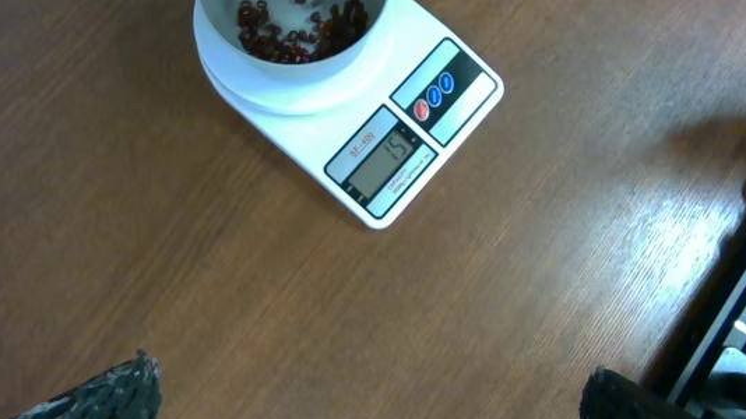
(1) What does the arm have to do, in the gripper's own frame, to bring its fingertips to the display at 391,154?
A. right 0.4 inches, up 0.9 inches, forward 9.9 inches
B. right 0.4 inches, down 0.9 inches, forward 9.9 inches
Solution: B
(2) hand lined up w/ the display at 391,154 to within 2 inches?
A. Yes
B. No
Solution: A
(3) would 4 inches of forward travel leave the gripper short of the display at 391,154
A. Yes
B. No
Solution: A
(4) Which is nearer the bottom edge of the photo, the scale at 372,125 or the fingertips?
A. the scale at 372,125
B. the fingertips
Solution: B
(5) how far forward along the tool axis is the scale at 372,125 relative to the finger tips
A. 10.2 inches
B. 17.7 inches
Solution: A
